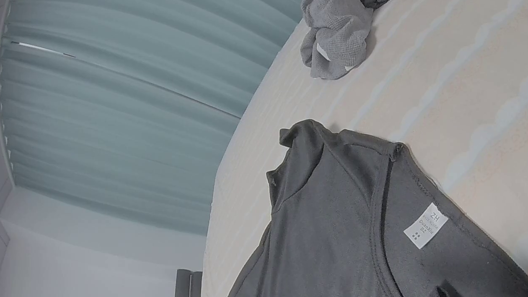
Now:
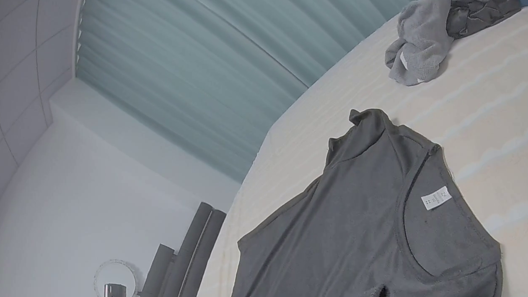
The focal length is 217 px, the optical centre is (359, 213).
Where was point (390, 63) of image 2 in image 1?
[309, 61]
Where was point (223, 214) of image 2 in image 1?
[203, 275]
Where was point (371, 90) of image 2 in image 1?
[298, 99]
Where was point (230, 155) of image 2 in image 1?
[189, 212]
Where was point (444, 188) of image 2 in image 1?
[432, 207]
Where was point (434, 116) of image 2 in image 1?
[381, 105]
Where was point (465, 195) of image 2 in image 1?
[468, 211]
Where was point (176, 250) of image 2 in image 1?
out of view
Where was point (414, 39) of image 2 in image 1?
[326, 21]
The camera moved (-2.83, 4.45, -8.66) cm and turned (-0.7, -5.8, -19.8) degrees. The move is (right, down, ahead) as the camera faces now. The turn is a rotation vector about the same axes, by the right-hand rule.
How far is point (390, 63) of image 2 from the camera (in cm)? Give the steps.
In image 1: (309, 61)
Lens distortion: too large to triangulate
Depth ~ 49.4 cm
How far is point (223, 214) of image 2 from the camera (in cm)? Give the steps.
In image 1: (203, 275)
Lens distortion: too large to triangulate
Depth ~ 221.0 cm
